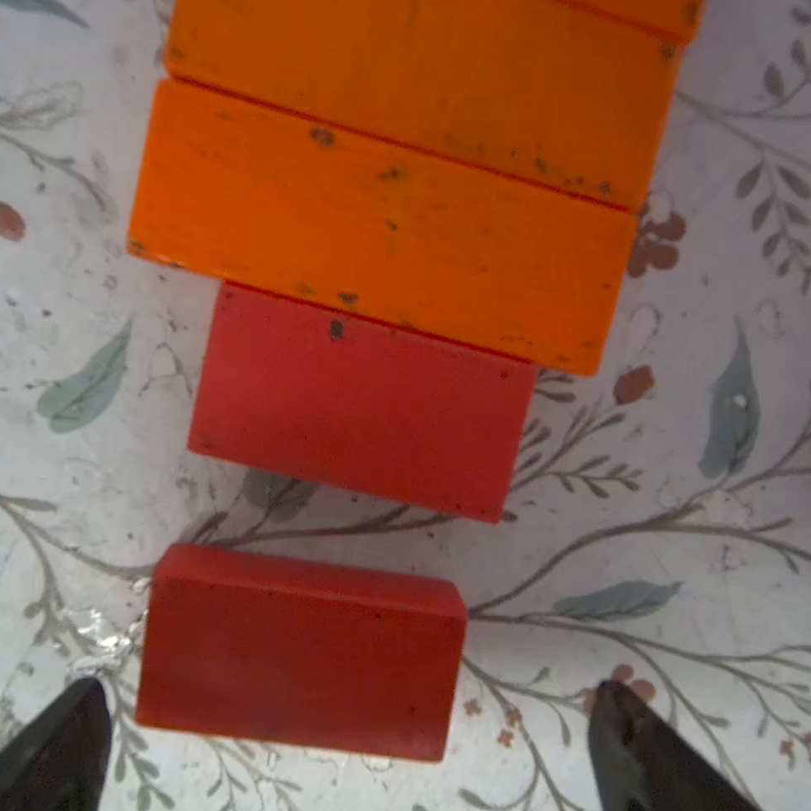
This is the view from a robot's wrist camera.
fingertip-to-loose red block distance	0.016 m
